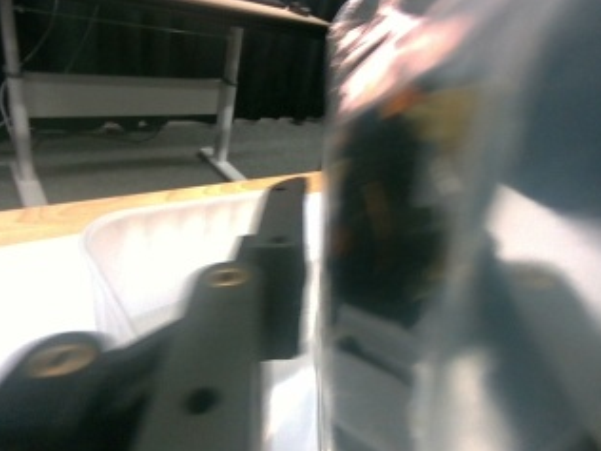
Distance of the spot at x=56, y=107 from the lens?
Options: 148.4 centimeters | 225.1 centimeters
148.4 centimeters
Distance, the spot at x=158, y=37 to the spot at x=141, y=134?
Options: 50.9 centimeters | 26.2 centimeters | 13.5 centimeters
50.9 centimeters
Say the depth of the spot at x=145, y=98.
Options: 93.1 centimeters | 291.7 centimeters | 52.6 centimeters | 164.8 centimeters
164.8 centimeters
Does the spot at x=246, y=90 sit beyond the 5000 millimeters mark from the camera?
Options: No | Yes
No
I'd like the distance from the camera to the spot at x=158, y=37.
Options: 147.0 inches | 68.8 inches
68.8 inches
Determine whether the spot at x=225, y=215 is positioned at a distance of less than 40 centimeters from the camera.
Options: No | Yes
Yes
